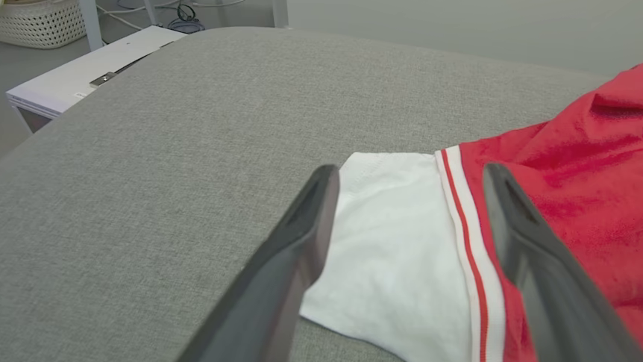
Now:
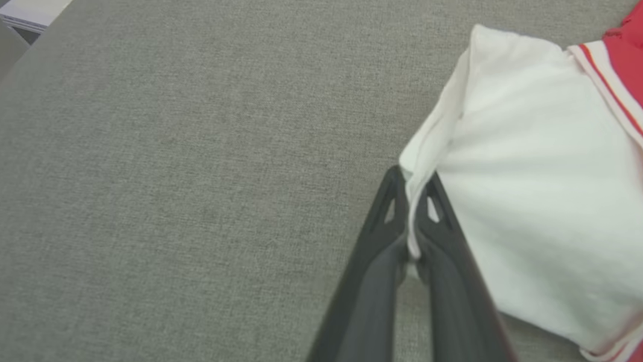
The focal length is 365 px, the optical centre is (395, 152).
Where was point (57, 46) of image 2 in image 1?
[81, 123]
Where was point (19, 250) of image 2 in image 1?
[4, 302]
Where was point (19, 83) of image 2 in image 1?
[37, 151]
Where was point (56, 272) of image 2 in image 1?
[38, 327]
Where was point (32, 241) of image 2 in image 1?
[20, 294]
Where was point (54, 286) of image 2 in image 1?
[33, 342]
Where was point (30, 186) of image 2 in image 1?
[30, 242]
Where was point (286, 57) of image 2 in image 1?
[291, 149]
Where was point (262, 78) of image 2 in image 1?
[269, 164]
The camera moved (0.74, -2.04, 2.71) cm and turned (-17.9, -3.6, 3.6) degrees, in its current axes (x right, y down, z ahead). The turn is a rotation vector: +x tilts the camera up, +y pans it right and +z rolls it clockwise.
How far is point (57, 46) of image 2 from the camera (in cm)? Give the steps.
In image 1: (81, 123)
Lens distortion: too large to triangulate
Depth by eye ≈ 25.6 cm
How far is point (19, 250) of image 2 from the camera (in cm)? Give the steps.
In image 1: (4, 302)
Lens distortion: too large to triangulate
Depth by eye ≈ 17.6 cm
